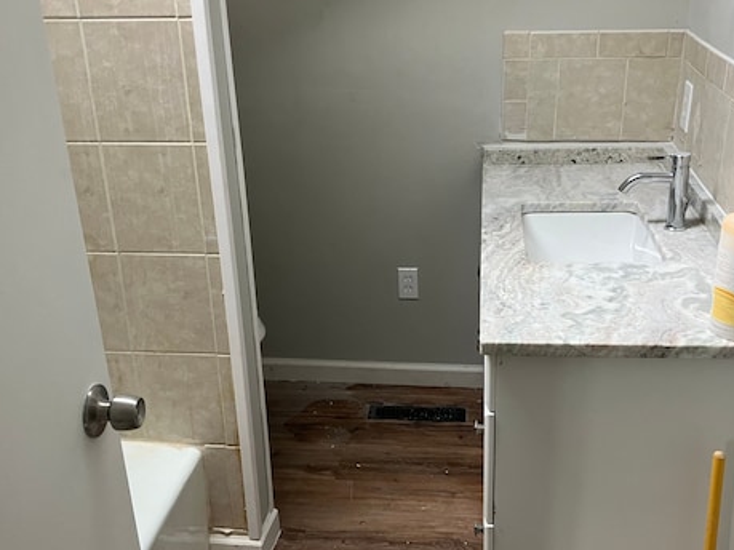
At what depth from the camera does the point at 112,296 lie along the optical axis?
1.96 metres

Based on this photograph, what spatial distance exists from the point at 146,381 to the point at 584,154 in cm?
143

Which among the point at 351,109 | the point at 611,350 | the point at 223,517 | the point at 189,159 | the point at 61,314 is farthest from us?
the point at 351,109

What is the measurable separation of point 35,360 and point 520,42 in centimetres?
191

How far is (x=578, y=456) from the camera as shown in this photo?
1575 mm

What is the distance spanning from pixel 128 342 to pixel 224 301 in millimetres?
275

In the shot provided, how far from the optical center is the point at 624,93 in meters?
2.48

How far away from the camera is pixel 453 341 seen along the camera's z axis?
9.55 feet

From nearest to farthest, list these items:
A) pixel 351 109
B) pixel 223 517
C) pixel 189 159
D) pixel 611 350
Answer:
pixel 611 350, pixel 189 159, pixel 223 517, pixel 351 109

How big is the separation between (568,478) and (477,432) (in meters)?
1.10

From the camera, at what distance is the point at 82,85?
5.86 feet

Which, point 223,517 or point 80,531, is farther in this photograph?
point 223,517

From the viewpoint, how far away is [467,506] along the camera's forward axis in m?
2.36

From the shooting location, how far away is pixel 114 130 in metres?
1.81

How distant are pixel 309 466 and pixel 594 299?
1248mm

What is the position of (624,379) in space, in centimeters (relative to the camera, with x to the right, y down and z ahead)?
(47, 19, 151)

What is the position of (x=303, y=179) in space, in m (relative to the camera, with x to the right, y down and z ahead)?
(-0.21, -0.31, 2.75)

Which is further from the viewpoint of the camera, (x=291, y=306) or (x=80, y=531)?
(x=291, y=306)

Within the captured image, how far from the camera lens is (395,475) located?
2505 millimetres

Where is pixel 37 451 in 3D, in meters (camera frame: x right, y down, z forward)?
(-0.36, 0.19, 0.93)

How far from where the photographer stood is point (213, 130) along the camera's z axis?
5.79ft

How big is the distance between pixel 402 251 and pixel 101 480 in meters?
1.82

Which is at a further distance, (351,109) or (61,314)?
(351,109)
